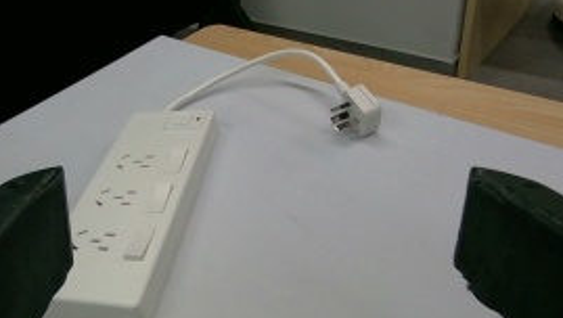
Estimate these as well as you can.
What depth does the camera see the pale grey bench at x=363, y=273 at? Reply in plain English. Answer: Somewhere near 301 mm.
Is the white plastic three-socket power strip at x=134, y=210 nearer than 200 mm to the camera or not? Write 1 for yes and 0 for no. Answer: 0
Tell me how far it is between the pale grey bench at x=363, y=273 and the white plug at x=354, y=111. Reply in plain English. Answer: Around 151 mm, point to point.
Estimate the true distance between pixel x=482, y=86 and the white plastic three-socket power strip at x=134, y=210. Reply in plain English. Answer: Approximately 362 mm.
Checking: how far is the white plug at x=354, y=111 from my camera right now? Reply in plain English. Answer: About 400 mm.
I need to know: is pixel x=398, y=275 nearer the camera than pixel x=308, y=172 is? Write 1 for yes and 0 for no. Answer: 1
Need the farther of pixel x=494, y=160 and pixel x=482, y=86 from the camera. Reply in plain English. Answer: Pixel x=482, y=86 is further.
